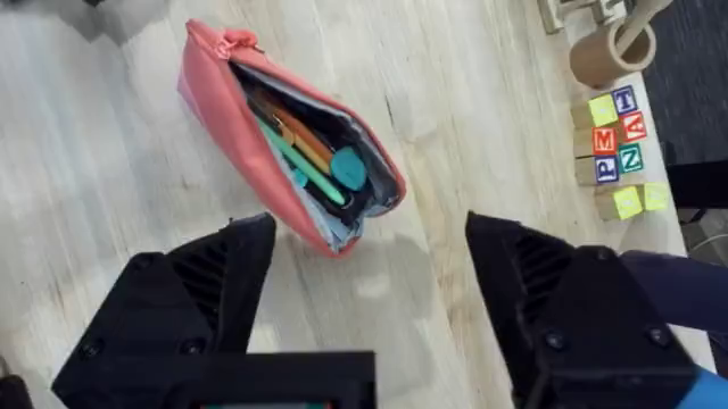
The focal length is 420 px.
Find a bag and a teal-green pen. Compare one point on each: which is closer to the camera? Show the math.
Bag: at (216, 102), depth ≈ 32.4 cm
Teal-green pen: at (309, 172), depth ≈ 37.3 cm
Comparison: 32.4 < 37.3
Closer: bag
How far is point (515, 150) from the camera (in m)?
0.46
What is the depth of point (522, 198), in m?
0.46
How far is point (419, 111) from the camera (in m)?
0.43
